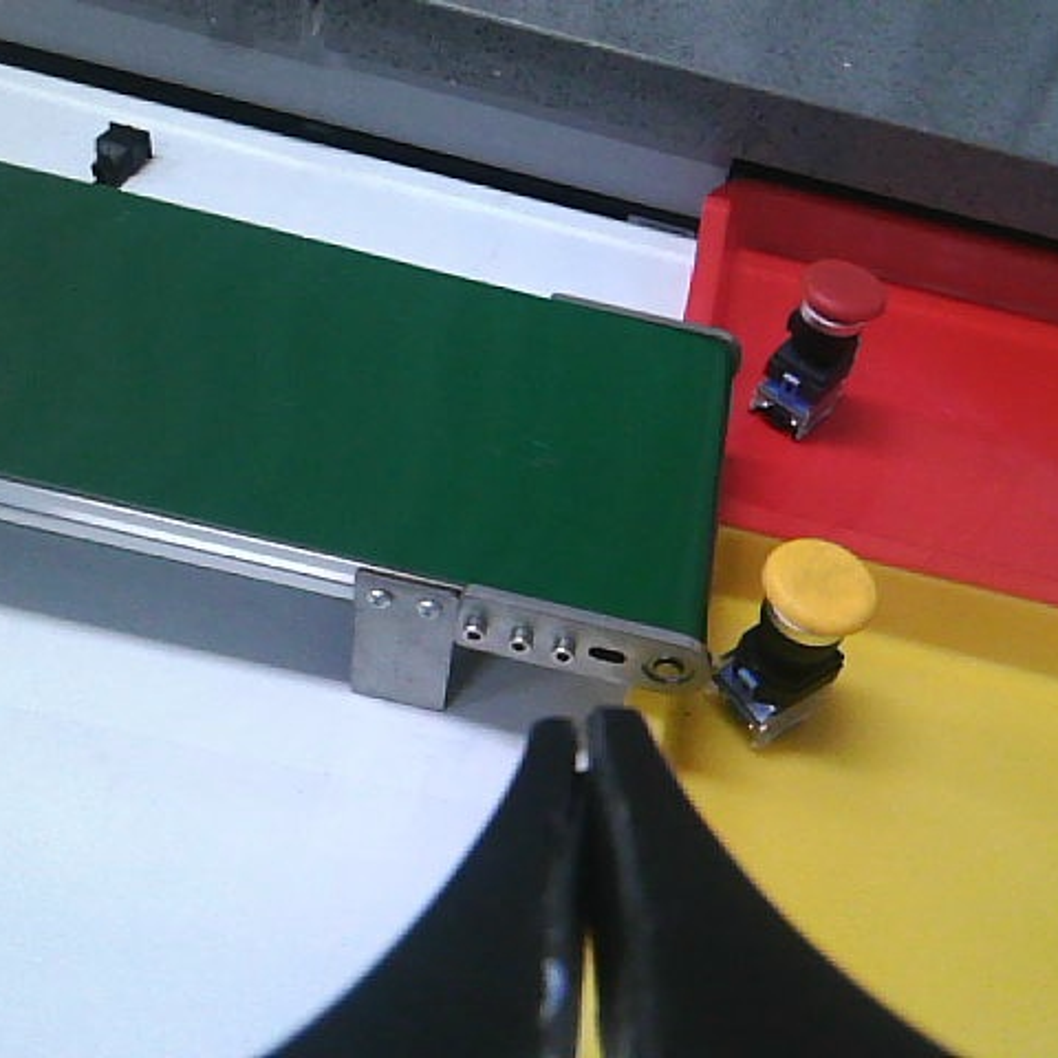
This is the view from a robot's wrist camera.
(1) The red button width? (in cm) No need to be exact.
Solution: 3
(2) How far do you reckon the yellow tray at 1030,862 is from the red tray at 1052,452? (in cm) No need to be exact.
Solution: 22
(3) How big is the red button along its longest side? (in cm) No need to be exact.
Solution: 8
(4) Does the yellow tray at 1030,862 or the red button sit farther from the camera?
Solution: red button
